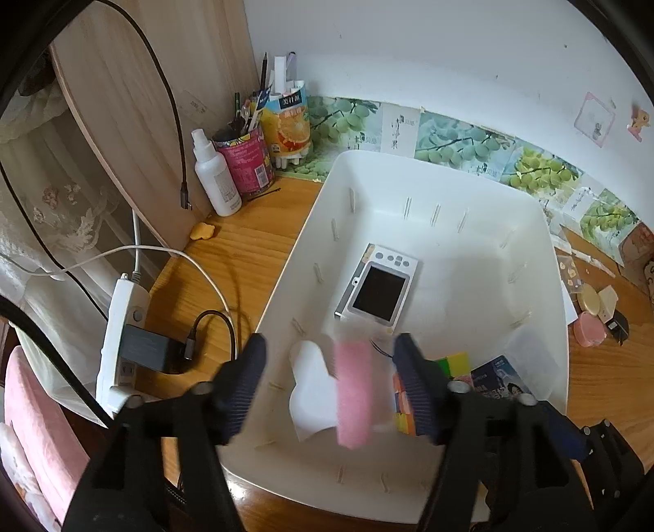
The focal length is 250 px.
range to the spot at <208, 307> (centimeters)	26.7
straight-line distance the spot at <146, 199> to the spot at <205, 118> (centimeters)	13.4
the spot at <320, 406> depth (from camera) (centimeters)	18.6
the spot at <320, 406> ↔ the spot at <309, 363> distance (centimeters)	4.0
